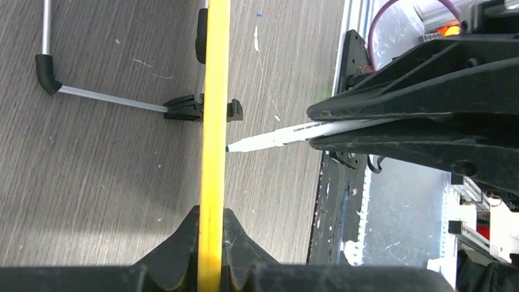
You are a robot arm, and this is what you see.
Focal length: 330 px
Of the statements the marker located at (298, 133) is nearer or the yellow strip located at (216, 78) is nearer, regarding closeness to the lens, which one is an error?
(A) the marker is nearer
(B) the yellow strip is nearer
(A) the marker is nearer
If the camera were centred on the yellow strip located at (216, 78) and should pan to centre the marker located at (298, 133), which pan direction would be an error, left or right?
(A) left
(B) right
(A) left
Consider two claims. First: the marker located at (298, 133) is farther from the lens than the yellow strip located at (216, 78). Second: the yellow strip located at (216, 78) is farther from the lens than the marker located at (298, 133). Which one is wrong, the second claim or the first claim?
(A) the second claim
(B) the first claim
(A) the second claim
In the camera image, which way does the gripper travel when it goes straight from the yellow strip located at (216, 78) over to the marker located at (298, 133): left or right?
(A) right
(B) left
(A) right
